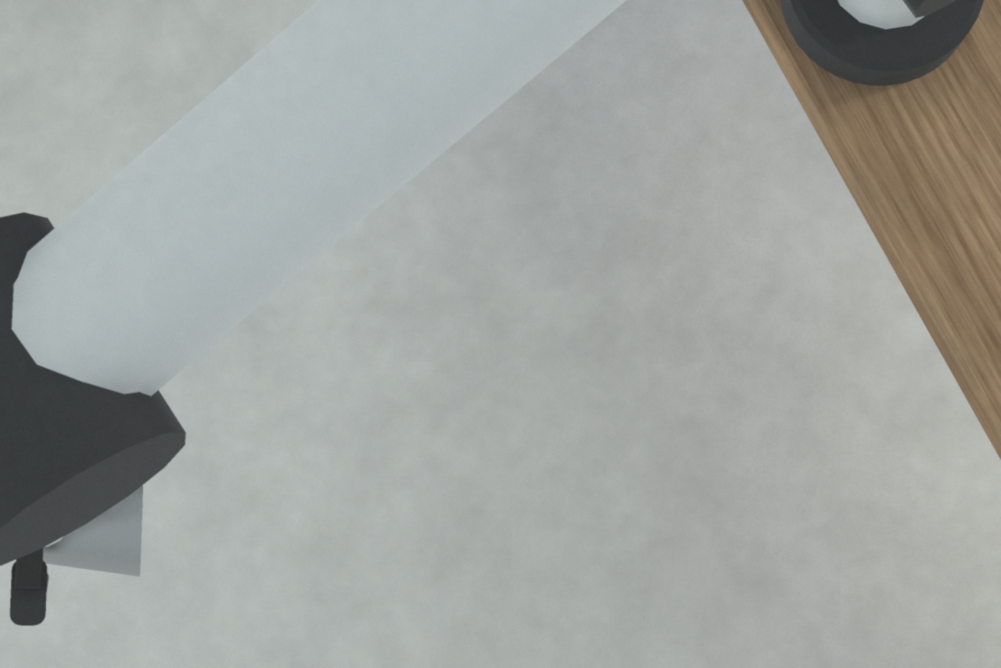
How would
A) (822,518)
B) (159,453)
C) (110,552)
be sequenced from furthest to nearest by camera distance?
1. (822,518)
2. (110,552)
3. (159,453)

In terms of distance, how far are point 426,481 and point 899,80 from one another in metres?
0.807

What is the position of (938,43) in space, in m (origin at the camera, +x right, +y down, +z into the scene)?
(0.240, -0.159, 1.015)

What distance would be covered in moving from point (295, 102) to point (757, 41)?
1.274m

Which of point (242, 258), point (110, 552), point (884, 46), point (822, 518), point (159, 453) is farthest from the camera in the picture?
point (822, 518)

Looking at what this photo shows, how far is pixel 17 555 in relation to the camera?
0.650 m

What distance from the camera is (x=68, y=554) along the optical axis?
880mm

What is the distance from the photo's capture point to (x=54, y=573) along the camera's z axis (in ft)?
5.663

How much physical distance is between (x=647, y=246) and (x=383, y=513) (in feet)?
1.171

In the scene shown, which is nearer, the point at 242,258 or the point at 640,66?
the point at 242,258

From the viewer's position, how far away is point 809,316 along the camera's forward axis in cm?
175.4

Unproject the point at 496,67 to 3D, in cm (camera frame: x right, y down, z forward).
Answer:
(-0.1, -8.4, 58.3)

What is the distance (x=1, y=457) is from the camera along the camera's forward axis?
59.4 cm

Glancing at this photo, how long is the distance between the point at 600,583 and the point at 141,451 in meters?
1.132

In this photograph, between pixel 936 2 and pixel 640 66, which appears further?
pixel 640 66

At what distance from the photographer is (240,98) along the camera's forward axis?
59.1 cm

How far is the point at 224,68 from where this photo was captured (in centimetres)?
180.3

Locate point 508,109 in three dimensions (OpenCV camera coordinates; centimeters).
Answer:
(0.8, -21.8, 179.1)

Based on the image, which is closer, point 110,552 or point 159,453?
point 159,453

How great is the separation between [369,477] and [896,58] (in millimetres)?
847

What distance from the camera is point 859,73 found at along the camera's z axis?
1.028 meters

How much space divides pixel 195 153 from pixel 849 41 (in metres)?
0.523

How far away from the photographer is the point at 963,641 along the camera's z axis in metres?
1.702
